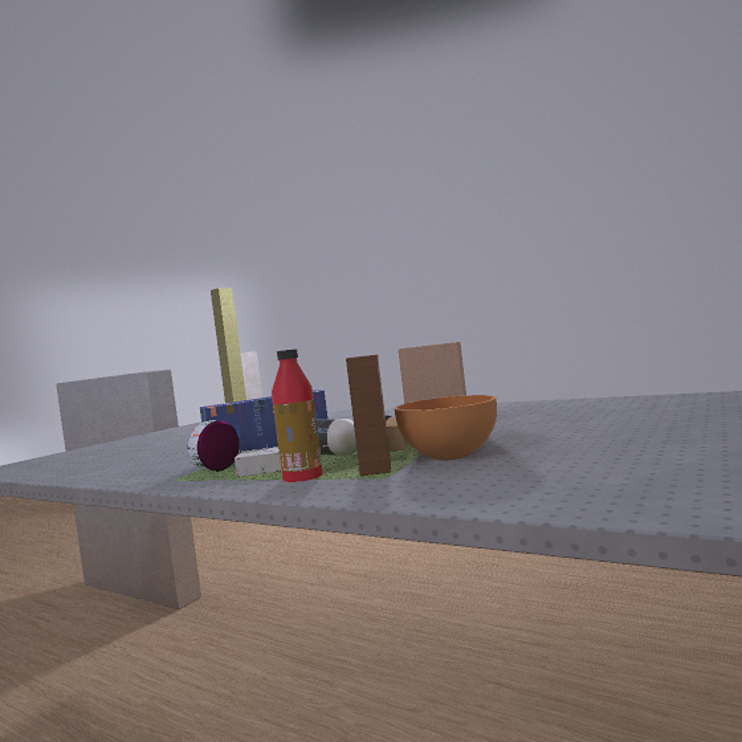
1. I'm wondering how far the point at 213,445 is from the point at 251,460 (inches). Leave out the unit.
3.6
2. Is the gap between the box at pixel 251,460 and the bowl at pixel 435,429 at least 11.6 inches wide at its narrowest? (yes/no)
no
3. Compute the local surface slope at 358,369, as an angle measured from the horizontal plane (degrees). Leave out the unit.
90
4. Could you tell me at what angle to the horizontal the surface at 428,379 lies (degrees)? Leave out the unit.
90
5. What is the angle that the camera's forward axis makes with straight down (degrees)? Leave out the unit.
88
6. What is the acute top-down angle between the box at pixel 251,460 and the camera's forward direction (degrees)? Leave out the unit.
88
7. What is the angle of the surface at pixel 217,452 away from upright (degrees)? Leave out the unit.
0
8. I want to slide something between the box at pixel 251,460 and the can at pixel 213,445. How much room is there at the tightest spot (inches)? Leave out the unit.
1.4
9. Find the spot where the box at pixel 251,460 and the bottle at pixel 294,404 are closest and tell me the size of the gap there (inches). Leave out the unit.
1.2
